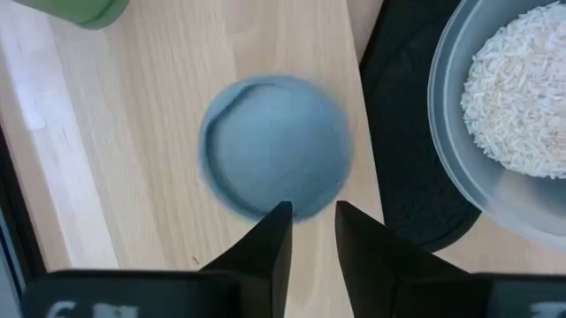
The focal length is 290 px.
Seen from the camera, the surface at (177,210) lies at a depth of 0.20 m.
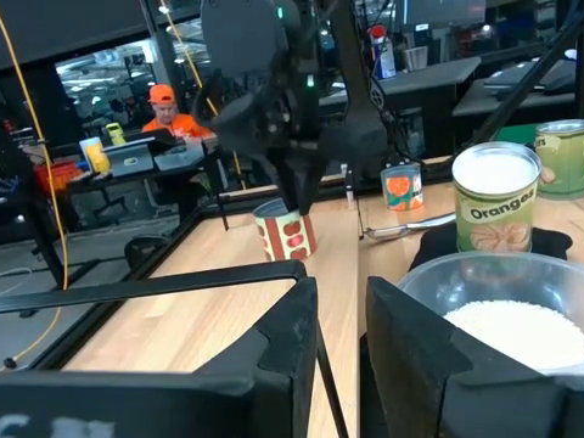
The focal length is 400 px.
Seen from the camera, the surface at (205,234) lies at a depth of 0.74 m.
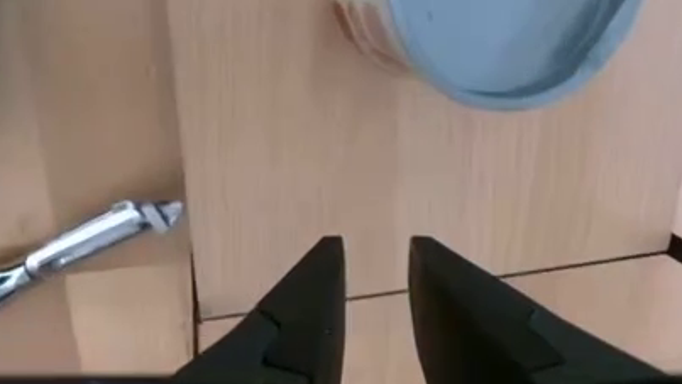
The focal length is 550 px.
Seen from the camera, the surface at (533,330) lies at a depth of 0.07 m.
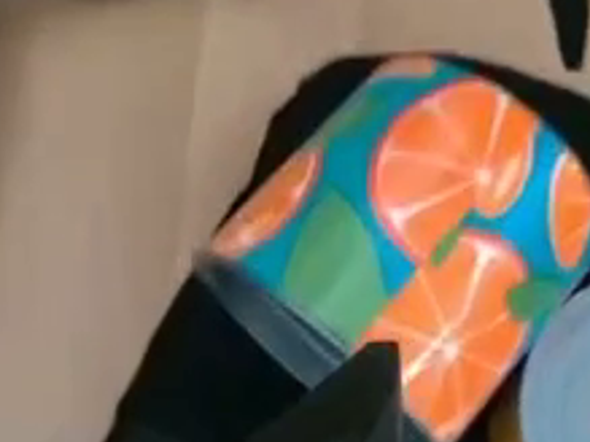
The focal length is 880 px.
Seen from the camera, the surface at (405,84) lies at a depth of 0.17 m.
